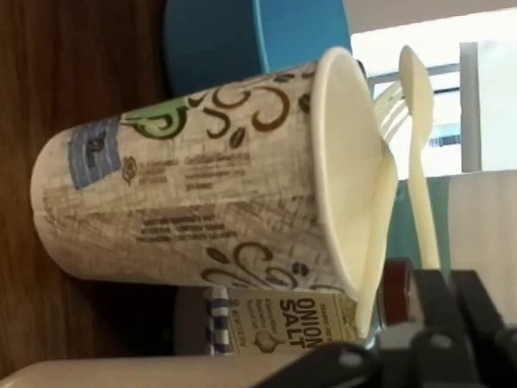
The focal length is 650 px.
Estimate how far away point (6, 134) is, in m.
0.23
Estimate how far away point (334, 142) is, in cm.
20.4
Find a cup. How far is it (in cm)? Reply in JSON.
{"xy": [203, 191], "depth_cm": 21.0}
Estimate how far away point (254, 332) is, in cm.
35.4
